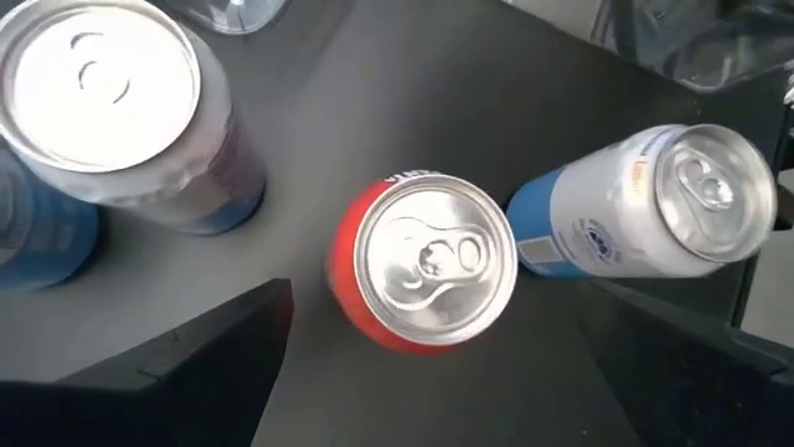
To tow the tall white can near (117, 119) farther from the blue-and-silver can near (654, 210), which way should the robot drag it, left or right? Return JSON. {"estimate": "left"}
Which side edge of the image, left or right, would the blue-and-silver can near (654, 210) reach if pushed sideways along the longest route out? Return JSON. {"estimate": "left"}
Dragging the tall white can near (117, 119) to the right in the image: toward the centre or away from the centre? Return JSON. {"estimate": "toward the centre"}
